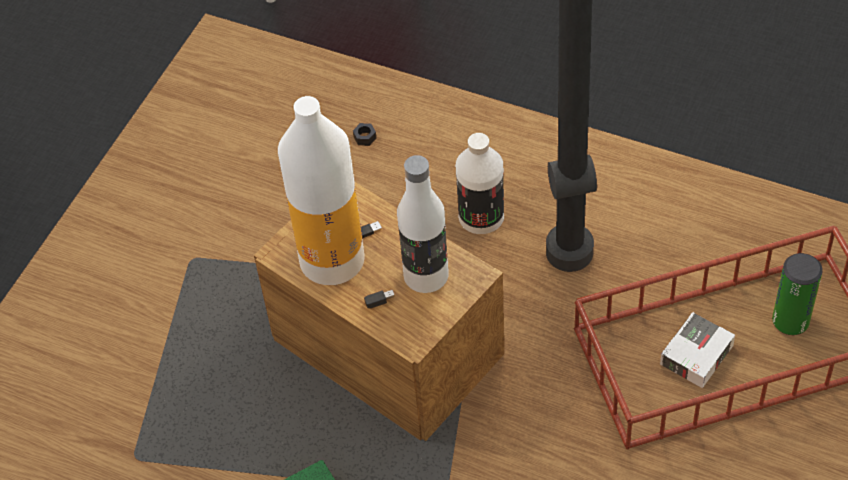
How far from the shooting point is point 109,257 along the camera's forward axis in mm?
2462

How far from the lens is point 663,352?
7.468 ft

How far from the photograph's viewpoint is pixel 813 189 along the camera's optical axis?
143.06 inches

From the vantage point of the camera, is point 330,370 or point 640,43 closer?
point 330,370

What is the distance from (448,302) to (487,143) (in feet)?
0.969

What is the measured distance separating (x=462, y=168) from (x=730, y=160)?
1.485 meters

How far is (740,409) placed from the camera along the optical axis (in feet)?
7.338

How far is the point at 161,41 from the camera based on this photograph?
4.010 meters

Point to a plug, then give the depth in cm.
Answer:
[378, 298], 213.2 cm

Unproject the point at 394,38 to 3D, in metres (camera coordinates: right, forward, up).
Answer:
(-0.072, 3.975, 0.492)

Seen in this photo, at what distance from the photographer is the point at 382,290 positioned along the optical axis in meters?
2.139

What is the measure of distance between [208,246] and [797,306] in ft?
2.865

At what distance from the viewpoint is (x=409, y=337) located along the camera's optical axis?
210.8 centimetres

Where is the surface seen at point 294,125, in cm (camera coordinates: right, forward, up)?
(-15.6, 196.3, 13.8)

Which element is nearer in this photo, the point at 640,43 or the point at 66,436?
the point at 66,436

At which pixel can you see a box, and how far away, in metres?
[697,350], 2.275 metres

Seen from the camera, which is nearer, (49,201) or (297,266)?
(297,266)

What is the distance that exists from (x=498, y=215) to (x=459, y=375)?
1.025 ft

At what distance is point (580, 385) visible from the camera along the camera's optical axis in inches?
89.97
